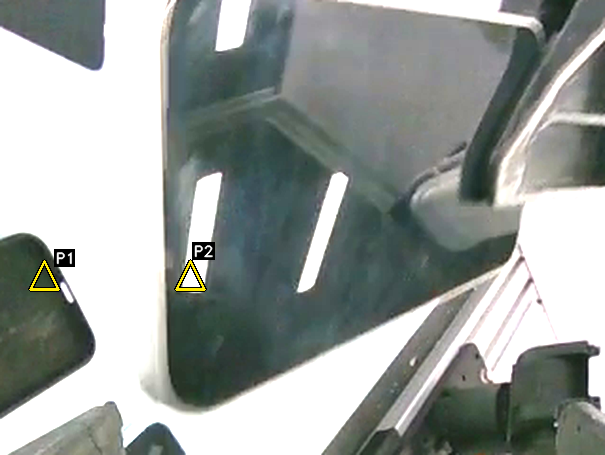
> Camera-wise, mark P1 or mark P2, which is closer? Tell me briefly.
Going with mark P2.
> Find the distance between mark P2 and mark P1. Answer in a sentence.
They're about 28.4 cm apart.
